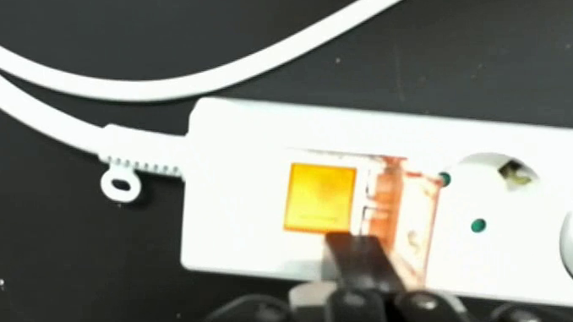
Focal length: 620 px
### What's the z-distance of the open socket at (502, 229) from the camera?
18.4 centimeters

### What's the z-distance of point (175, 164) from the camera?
19.5 centimeters

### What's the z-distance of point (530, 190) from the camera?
18.2 centimeters

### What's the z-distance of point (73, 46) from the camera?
20.6 centimeters

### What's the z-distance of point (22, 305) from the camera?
22.2 centimeters

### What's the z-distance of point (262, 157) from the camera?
17.8 centimeters

